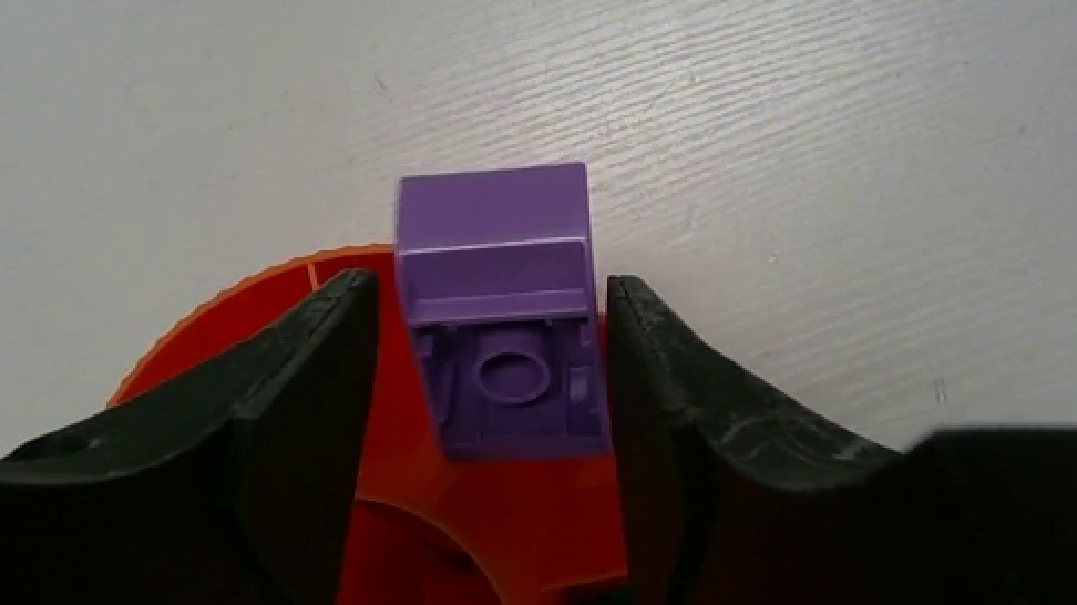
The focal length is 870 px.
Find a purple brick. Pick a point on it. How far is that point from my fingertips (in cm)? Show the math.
Where the fingertips would meet: pixel (488, 290), depth ≈ 14.9 cm
Purple brick: pixel (495, 244), depth ≈ 13.6 cm
Forward = object depth − fingertip depth = 13.6 − 14.9 = -1.3 cm
Right of the fingertips ≈ 0.2 cm
Down from the fingertips ≈ -0.9 cm
Total distance = √(forward² + right² + down²) = √((-1.3)² + 0.2² + (-0.9)²) = 1.6 cm
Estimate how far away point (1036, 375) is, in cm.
24.4
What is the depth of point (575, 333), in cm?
14.9
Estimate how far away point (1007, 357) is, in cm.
24.6
